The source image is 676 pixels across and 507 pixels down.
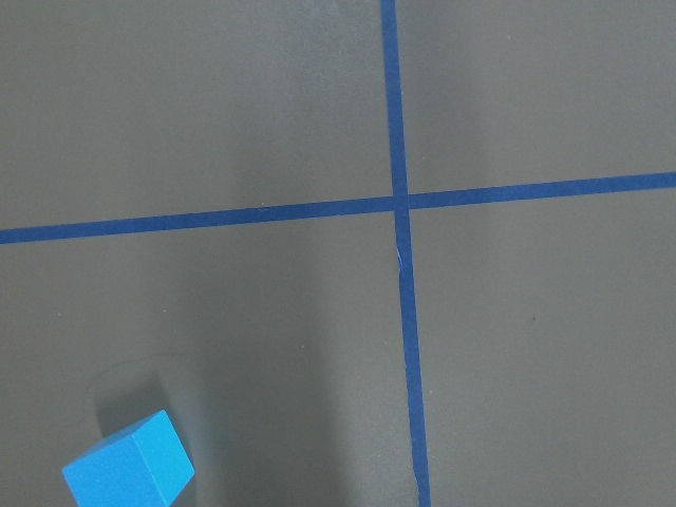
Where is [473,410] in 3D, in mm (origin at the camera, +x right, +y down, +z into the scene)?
(92, 108, 330)

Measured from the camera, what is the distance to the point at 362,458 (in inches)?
13.19

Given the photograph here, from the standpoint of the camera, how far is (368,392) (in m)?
0.334

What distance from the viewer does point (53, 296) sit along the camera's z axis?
0.347 metres

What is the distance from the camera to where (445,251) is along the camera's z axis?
1.081 ft

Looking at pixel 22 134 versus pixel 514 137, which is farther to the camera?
pixel 22 134

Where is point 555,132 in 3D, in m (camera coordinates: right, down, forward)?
(0.144, -0.079, 0.324)

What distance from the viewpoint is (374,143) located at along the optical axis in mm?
331

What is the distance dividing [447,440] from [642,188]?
21.3 centimetres

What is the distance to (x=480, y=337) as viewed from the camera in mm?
329

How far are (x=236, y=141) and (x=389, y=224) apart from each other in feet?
0.395

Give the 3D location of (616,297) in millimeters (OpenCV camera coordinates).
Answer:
(185, 30, 324)

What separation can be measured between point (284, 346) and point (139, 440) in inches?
4.14

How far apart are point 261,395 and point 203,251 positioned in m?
0.108

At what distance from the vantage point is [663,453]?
32.3cm

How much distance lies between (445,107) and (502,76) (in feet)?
0.140

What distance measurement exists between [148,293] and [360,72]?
0.212m

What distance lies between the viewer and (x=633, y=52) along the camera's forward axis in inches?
12.62

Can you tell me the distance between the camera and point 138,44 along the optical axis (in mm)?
341
